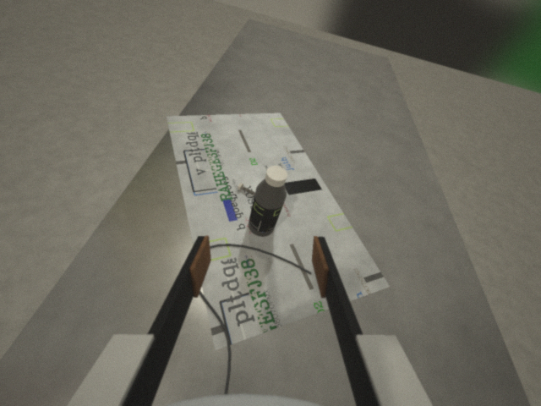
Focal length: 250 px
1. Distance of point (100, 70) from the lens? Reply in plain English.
Looks like 213.4 centimetres.
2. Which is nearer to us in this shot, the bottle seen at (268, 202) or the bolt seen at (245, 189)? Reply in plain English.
The bottle is closer to the camera.
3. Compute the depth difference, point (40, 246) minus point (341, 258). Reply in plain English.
By about 70.7 centimetres.
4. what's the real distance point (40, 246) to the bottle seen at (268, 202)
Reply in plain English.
131.9 centimetres
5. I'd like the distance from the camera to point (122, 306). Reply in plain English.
Maybe 33.7 centimetres.
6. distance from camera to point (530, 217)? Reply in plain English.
Point (530, 217) sits about 202.2 centimetres away.
